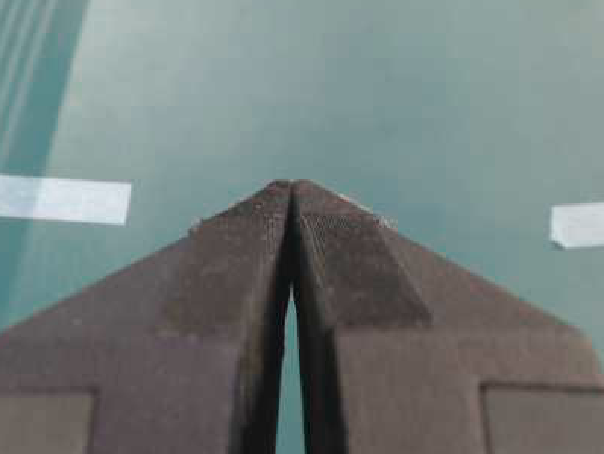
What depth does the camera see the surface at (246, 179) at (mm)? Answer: 326
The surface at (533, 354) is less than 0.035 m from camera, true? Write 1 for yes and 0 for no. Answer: 0
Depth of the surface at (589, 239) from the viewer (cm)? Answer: 32.3
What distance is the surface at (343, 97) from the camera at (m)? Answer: 0.354
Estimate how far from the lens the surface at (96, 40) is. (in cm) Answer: 36.2
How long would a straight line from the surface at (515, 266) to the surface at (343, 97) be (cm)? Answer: 9.0
